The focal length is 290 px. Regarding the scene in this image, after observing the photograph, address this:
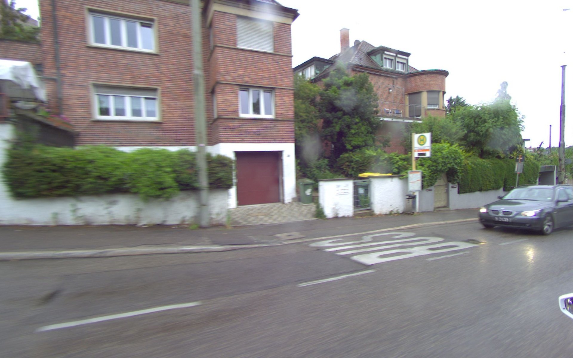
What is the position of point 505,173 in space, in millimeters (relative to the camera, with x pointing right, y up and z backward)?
(13031, 435, -17646)

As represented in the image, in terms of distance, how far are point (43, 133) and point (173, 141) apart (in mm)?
4930

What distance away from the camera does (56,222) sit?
7.56 metres

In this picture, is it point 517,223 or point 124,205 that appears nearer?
point 124,205

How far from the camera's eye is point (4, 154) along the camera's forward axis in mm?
7028

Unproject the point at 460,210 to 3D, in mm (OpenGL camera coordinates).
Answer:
(8411, -1392, -14397)

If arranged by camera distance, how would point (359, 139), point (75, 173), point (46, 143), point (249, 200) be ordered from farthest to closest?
point (359, 139) > point (249, 200) > point (46, 143) > point (75, 173)

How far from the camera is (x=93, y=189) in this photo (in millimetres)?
7508

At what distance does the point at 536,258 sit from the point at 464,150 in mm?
16026

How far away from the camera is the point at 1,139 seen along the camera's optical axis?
7.09 m

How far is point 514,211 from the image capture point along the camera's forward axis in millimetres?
9377

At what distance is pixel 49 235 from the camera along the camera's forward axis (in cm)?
713

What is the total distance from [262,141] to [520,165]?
16.8 meters

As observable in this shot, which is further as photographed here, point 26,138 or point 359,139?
point 359,139

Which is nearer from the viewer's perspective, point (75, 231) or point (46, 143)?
point (75, 231)

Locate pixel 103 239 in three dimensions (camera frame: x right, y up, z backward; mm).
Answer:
(-4404, -1334, -6976)

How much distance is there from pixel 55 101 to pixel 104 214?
669 cm

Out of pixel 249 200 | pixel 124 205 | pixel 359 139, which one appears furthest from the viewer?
pixel 359 139

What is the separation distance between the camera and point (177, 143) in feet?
43.7

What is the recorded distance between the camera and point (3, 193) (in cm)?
723

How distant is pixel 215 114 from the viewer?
1325cm

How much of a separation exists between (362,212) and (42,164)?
10119 millimetres

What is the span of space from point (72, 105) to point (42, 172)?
19.1 ft
